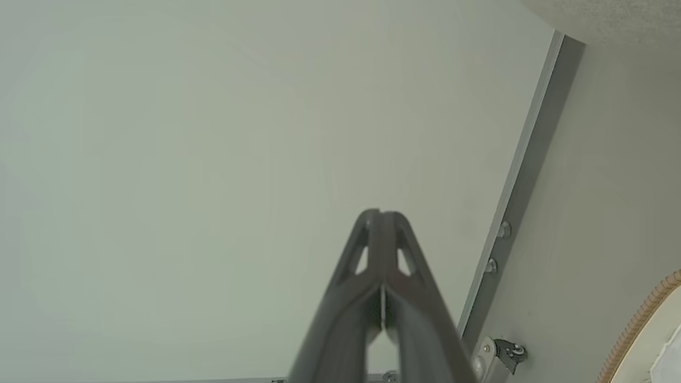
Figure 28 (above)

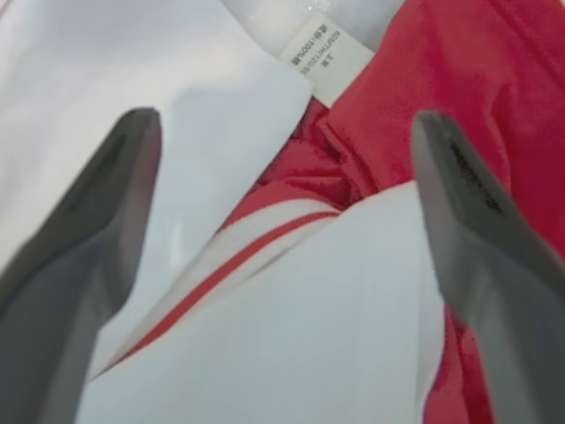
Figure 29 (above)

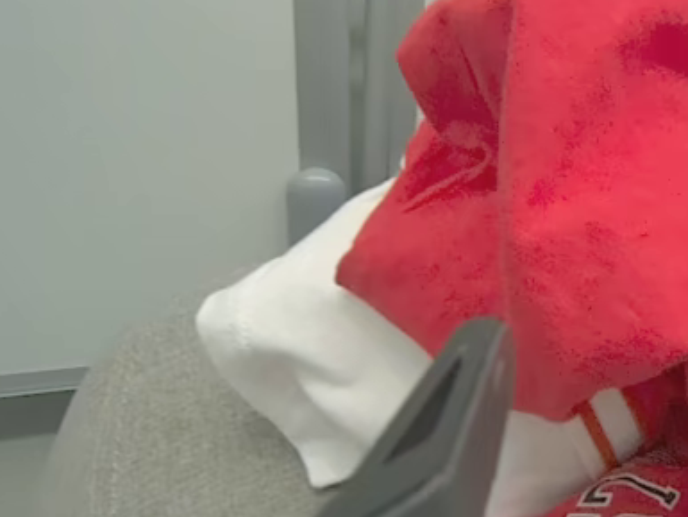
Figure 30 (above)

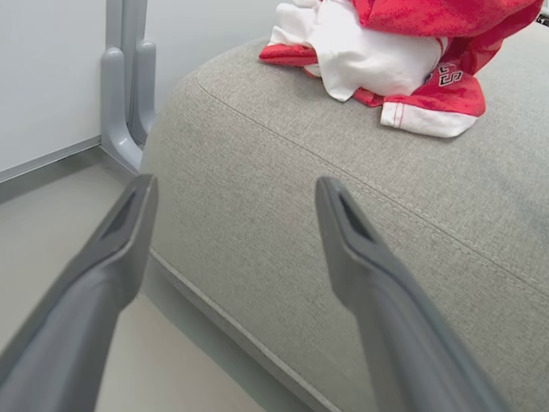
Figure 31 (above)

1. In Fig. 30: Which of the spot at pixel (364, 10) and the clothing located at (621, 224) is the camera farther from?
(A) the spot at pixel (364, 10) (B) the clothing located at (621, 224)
A
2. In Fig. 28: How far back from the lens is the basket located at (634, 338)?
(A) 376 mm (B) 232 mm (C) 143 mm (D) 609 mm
A
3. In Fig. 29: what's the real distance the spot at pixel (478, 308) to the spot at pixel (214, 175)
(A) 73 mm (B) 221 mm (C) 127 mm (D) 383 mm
C
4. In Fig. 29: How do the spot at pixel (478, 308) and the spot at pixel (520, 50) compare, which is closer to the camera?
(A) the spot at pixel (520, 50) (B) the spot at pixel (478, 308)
B
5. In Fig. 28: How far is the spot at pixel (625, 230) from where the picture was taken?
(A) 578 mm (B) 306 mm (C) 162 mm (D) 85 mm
A
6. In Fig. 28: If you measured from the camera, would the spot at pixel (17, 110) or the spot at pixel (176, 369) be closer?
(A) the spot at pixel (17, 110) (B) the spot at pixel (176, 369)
A
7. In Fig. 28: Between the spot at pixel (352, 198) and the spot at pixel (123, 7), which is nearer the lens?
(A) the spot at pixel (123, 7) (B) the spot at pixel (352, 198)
A
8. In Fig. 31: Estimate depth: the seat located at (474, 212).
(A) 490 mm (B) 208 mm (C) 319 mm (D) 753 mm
C
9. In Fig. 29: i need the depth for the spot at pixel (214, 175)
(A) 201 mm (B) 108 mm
A
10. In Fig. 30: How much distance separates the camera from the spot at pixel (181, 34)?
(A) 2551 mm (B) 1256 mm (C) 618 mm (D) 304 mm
C
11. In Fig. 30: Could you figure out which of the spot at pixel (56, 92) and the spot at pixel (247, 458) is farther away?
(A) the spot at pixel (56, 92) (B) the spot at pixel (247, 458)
A
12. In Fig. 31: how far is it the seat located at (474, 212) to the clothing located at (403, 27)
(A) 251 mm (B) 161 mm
B
